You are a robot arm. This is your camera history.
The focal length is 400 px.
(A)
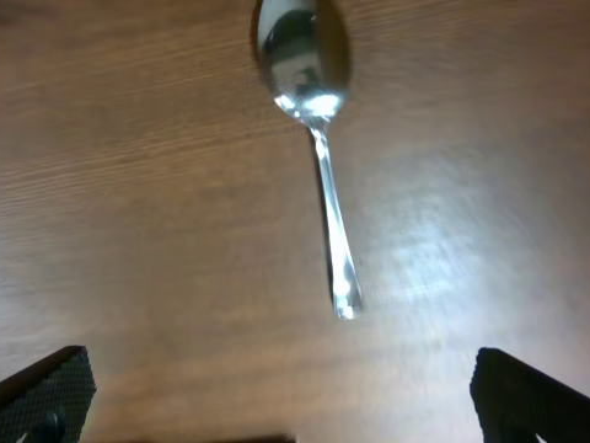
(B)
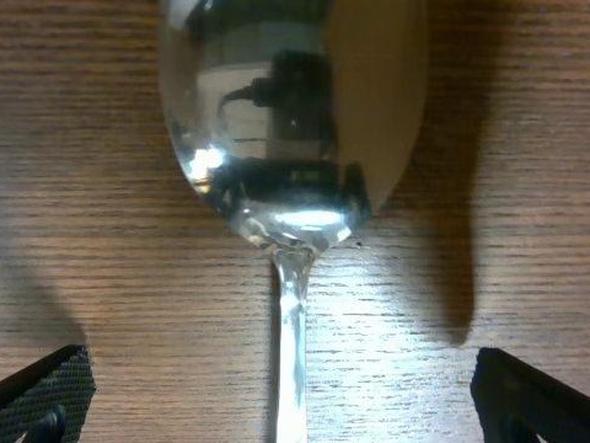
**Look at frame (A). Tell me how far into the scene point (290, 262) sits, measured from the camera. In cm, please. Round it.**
24 centimetres

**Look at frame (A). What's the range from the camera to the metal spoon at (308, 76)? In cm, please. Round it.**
18 centimetres

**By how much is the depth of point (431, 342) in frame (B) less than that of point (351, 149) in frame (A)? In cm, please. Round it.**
10 centimetres

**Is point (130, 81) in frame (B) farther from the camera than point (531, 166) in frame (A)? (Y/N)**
N

